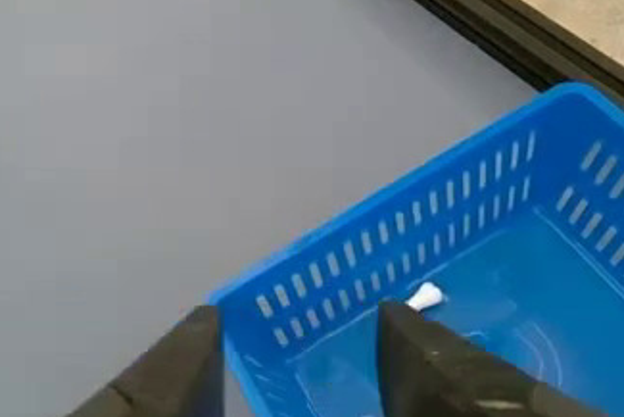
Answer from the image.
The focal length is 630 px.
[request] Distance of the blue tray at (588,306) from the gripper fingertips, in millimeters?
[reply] Around 166 millimeters, I'd say.
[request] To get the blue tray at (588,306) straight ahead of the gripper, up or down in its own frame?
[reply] Move down.
